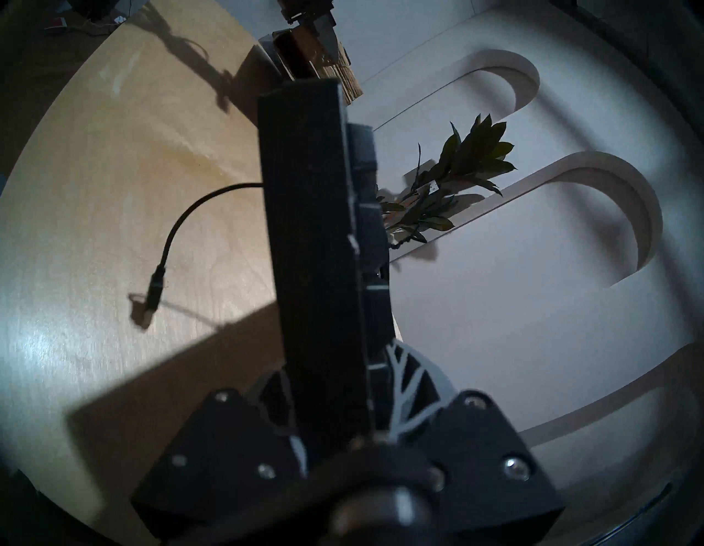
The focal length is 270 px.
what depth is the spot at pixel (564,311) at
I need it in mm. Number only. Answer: 1276
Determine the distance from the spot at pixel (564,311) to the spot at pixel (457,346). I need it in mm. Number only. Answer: 657
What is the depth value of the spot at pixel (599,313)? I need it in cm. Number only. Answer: 118.1
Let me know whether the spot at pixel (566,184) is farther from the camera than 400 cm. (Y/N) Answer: N.
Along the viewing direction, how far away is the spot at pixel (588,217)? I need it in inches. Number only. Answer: 57.4
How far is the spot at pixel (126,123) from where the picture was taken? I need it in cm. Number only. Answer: 19.7
